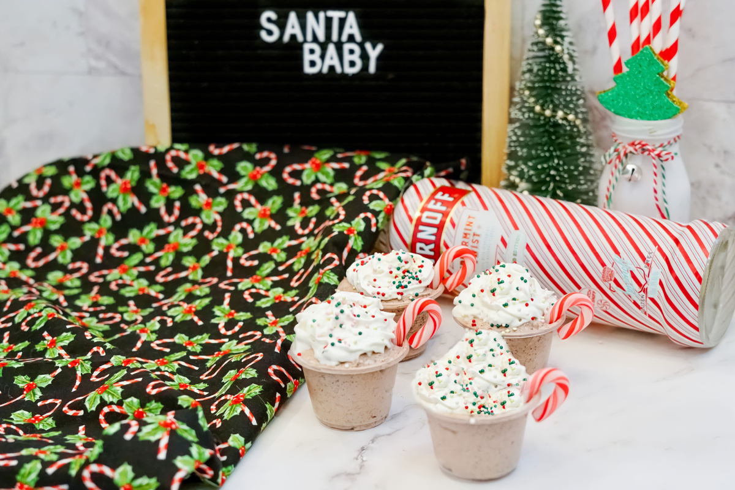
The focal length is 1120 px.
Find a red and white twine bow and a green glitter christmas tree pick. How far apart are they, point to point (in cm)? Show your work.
Red and white twine bow: at (656, 161), depth ~ 79.8 cm
Green glitter christmas tree pick: at (643, 90), depth ~ 78.6 cm
Difference in the image plane ~ 5.0 cm
Depth difference = 79.8 - 78.6 = 1.2 cm
Total distance = sqrt(difference in the image plane**2 + depth difference**2) = sqrt(5.0**2 + 1.2**2) = 5.1 cm
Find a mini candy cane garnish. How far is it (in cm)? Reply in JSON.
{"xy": [555, 395], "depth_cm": 61.6}
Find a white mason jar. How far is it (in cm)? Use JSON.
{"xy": [643, 165], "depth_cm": 80.5}
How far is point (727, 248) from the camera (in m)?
0.743
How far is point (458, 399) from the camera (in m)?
0.616
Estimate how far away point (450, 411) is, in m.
0.613
